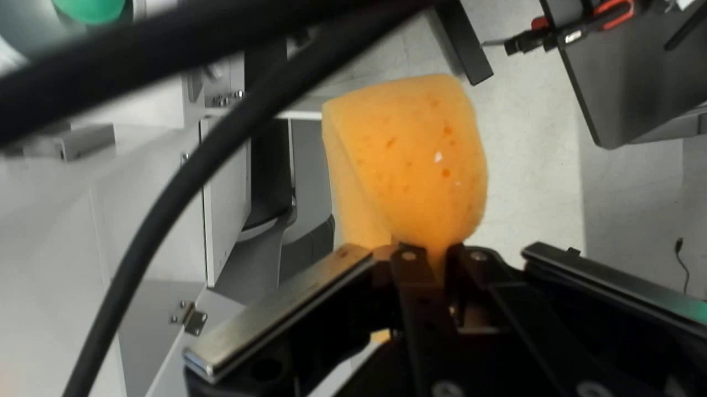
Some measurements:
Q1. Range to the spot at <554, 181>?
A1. Maybe 1430 millimetres.

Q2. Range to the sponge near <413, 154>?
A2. Maybe 136 millimetres.

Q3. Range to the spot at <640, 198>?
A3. Maybe 1470 millimetres.

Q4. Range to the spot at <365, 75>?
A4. Maybe 1305 millimetres.

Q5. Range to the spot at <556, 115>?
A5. Maybe 1342 millimetres.

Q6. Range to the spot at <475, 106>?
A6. Maybe 1324 millimetres.

